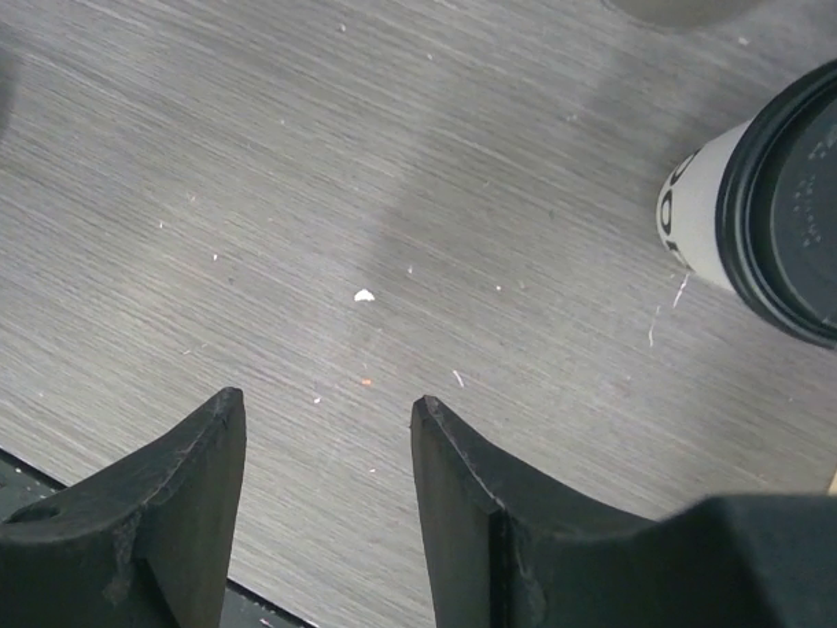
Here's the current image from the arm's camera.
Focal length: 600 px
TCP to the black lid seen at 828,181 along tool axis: 55 mm
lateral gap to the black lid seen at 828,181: Right: 139 mm
